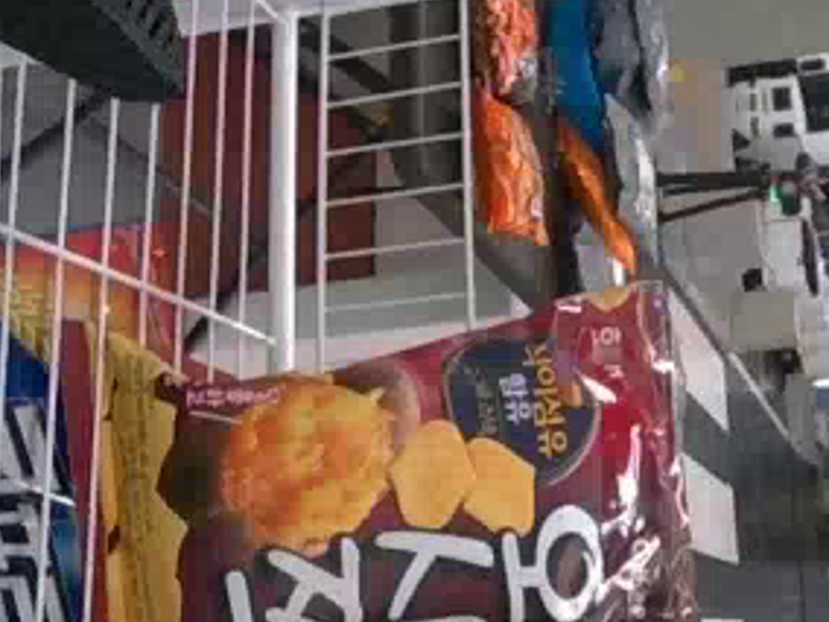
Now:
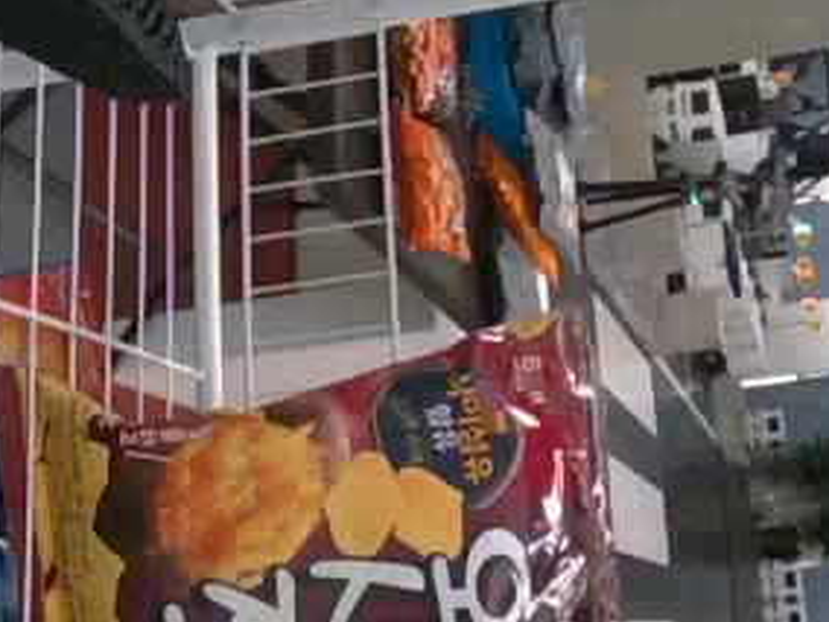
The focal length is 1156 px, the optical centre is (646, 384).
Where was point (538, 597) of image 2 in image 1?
[610, 579]
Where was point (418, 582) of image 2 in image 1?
[487, 558]
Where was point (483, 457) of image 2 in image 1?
[557, 430]
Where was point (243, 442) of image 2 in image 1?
[312, 405]
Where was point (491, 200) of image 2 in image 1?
[570, 185]
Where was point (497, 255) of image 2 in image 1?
[574, 242]
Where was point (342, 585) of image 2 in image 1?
[409, 557]
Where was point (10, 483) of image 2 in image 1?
[75, 440]
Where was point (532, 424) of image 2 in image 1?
[609, 399]
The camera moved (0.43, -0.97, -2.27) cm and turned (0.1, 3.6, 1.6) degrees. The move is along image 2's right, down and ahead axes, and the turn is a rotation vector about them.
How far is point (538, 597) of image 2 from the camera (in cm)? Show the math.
Same point in image 1: (610, 579)
Lens distortion: small
Without the rotation = (610, 579) rotated by (-0.1, -3.6, -1.6) degrees = (543, 584)
Disparity in y = 584 - 597 = -13 px
Pixels from centre = 584 - 384 = 200 px
Depth = (focal length * move down - pixels from centre * move ahead) / disparity = (1156 * (-0.97) - 200 * (-2.27)) / (-13) = (-1121.32 - (-454)) / (-13) = -667.32 / (-13) = 51.3 cm
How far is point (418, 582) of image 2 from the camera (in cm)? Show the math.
Same point in image 1: (487, 558)
Lens distortion: small
Without the rotation = (487, 558) rotated by (-0.1, -3.6, -1.6) degrees = (417, 567)
Disparity in y = 567 - 582 = -15 px
Pixels from centre = 567 - 384 = 183 px
Depth = (focal length * move down - pixels from centre * move ahead) / disparity = (1156 * (-0.97) - 183 * (-2.27)) / (-15) = (-1121.32 - (-415.41)) / (-15) = -705.91 / (-15) = 47.1 cm
